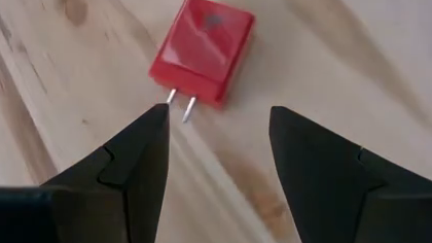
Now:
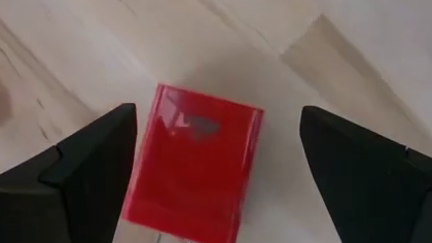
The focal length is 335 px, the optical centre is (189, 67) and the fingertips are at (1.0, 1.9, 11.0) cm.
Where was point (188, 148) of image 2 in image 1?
[199, 34]
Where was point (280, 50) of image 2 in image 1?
out of view
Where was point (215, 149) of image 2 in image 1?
[217, 36]
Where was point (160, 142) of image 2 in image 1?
[181, 29]
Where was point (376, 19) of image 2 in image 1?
out of view
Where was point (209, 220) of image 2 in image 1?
[207, 82]
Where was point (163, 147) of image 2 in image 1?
[182, 32]
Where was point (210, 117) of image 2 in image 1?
[217, 17]
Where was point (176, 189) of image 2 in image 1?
[187, 59]
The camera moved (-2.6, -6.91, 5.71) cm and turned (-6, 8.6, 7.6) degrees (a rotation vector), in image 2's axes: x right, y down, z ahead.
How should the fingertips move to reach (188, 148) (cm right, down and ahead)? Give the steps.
Same point in image 1: (199, 34)
Lens distortion: small
Without the rotation = (199, 34) rotated by (6, -8.6, -7.6) degrees = (141, 0)
Parallax in y = 0 - 148 = -148 px
Pixels from centre = 0 - 67 = -67 px
Depth = (focal length * move down - pixels from centre * move ahead) / parallax = (335 * (-6.91) - (-67) * 5.71) / (-148) = (-2314.85 - (-382.57)) / (-148) = -1932.28 / (-148) = 13.1 cm
Right of the camera = (x - centre x) * depth / focal length = (188 - 189) * 13.1 / 335 = 0.0 cm
Down from the camera = (y - centre y) * depth / focal length = (148 - 67) * 13.1 / 335 = 3.2 cm
Offset = (right, down, depth) - fingertips = (0.0, 3.2, 13.1) - (1.0, 1.9, 11.0) = (-1.0, 1.3, 2.1) cm
Would the fingertips close on that exact spot? no
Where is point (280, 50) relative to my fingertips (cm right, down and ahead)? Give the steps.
Same point in image 1: out of view, so can't triangulate
Depth: about 16.3 cm
Right of the camera = (x - centre x) * depth / focal length = (280 - 189) * 16.3 / 335 = 4.4 cm
Down from the camera = (y - centre y) * depth / focal length = (50 - 67) * 16.3 / 335 = -0.8 cm
Offset = (right, down, depth) - fingertips = (4.4, -0.8, 16.3) - (1.0, 1.9, 11.0) = (3.4, -2.7, 5.3) cm
Would the fingertips close on that exact spot? no
